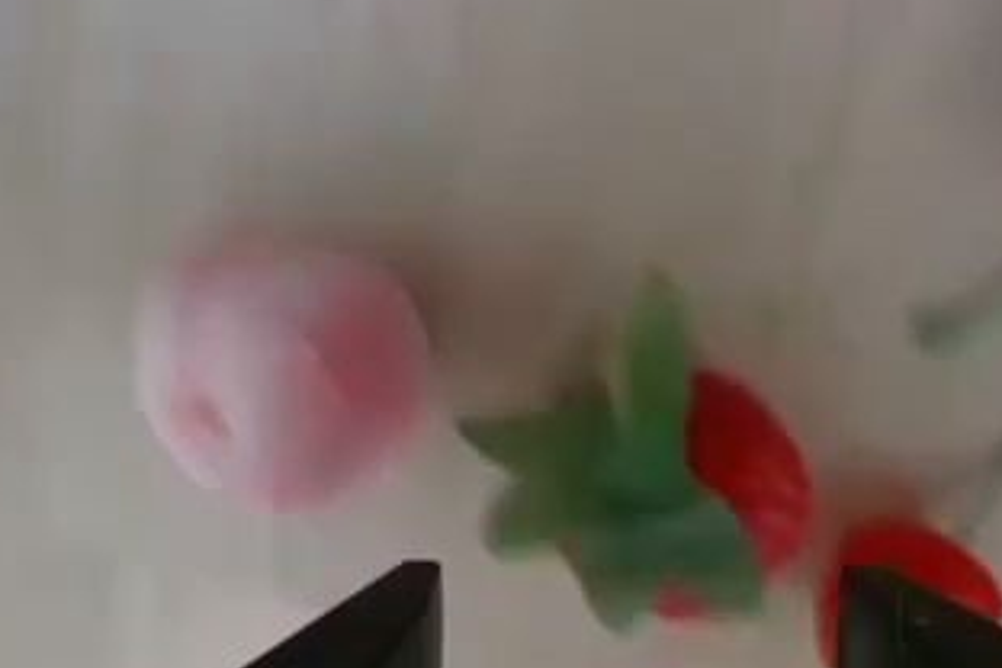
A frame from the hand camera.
How wide is the pale pink fruit, for grasping purposes? Use m. Reply in plain English. To fit around the pale pink fruit, the fingers should spread 0.033 meters.
In this picture, how far from the camera is the green-topped strawberry located at (653, 467)? Use m. Reply in plain English. Along the camera's viewing axis, the green-topped strawberry located at (653, 467) is 0.127 meters out.
